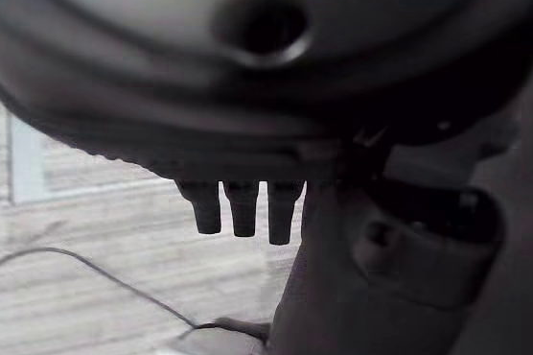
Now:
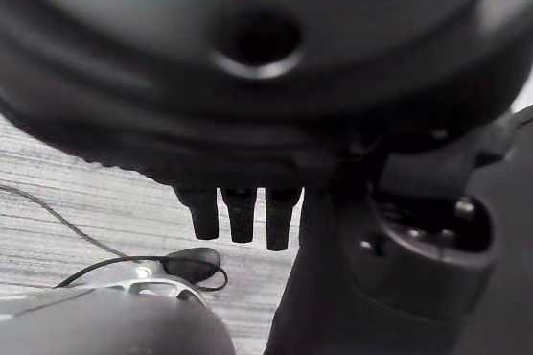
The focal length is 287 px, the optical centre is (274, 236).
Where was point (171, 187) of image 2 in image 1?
moved
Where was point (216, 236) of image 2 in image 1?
on the gripper
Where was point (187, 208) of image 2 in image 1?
moved
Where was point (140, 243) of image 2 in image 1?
moved
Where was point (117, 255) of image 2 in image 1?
moved
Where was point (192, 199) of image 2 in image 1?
on the gripper
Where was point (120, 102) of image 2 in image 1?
on the gripper
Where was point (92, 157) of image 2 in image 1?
on the gripper
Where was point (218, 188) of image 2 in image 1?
on the gripper
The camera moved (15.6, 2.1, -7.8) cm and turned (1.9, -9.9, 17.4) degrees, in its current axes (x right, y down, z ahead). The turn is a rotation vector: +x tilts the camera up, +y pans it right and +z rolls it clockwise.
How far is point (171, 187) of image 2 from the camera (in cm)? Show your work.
Match in image 1: it moved, so can't triangulate
Depth by eye ≈ 5.2 cm
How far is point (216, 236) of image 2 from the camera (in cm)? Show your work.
Match in image 1: it moves with the camera, so can't triangulate
Depth by eye ≈ 5.9 cm
